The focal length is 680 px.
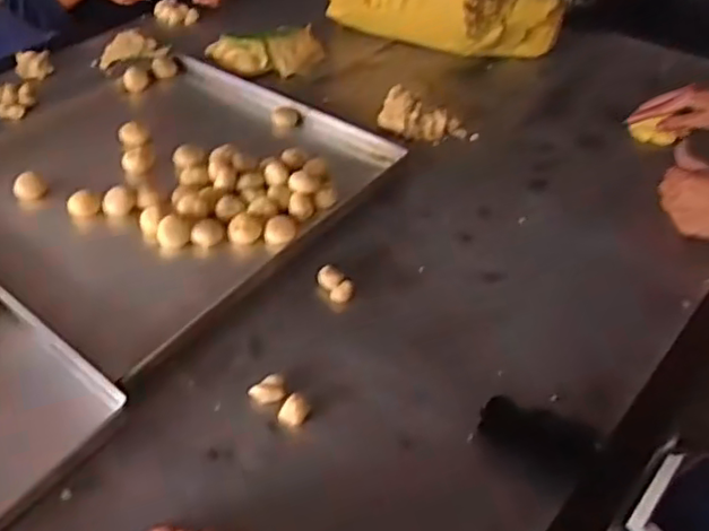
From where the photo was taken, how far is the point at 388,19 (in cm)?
120.0

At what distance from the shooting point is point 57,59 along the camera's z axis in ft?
3.818

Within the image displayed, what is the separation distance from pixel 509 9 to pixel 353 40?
0.306m

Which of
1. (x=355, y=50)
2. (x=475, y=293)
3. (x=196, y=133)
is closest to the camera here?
(x=475, y=293)

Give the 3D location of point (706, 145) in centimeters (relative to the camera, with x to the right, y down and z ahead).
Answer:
(52.8, -18.3, 104.6)

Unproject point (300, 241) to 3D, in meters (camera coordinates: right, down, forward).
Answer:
(-0.067, -0.031, 0.826)

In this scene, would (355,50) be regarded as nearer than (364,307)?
No

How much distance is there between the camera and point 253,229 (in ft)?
2.728

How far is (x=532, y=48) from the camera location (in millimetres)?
1204

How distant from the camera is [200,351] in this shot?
70.1 centimetres

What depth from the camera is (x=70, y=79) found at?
1.118 metres

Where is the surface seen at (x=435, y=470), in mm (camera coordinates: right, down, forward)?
(71, 182, 624)

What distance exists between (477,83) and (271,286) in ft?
2.094

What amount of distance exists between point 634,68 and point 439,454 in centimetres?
82.0

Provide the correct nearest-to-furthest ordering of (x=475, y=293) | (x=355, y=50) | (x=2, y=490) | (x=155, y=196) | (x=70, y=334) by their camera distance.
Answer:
(x=2, y=490), (x=70, y=334), (x=475, y=293), (x=155, y=196), (x=355, y=50)

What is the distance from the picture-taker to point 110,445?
2.059 ft

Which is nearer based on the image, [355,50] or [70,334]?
[70,334]

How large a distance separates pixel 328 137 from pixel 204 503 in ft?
1.911

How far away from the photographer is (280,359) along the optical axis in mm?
710

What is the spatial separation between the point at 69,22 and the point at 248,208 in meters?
0.819

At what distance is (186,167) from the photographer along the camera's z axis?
36.01 inches

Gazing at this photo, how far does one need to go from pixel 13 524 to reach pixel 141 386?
157 mm

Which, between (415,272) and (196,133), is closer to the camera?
(415,272)
